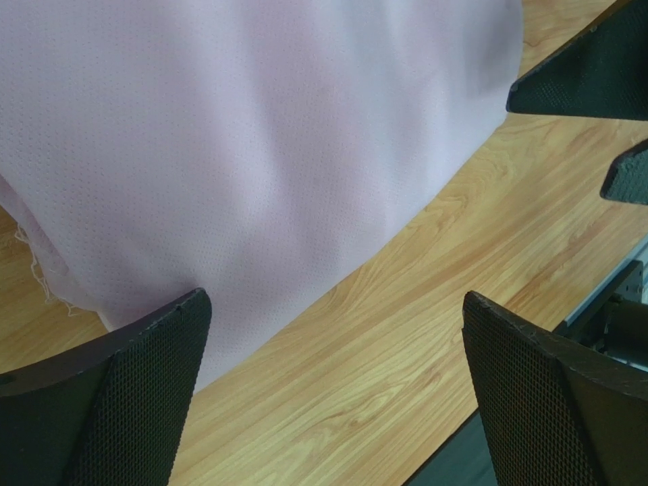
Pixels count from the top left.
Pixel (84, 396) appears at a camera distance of 7.7 centimeters.
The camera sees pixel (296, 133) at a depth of 16.6 centimeters.
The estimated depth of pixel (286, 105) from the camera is 16.5 centimeters.
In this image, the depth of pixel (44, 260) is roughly 13.3 centimeters.
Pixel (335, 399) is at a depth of 23.7 centimeters.
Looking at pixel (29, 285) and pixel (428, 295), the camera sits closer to pixel (29, 285).
